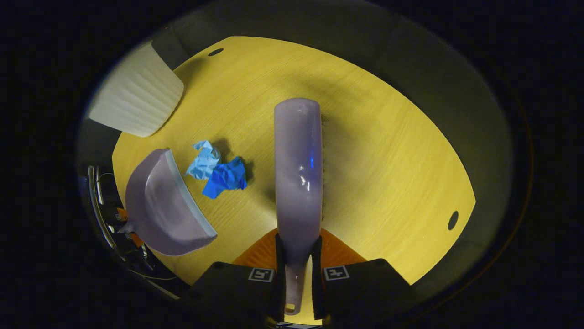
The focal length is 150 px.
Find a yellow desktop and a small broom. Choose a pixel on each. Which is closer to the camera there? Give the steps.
Yellow desktop: pixel (388, 160), depth ~ 19.6 cm
Small broom: pixel (299, 173), depth ~ 9.8 cm
Depths: 9.8 < 19.6
Closer to the camera: small broom
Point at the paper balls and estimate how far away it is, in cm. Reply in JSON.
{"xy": [216, 171], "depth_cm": 17.3}
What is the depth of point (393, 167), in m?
0.20
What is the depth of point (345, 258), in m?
0.08
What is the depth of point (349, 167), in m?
0.20
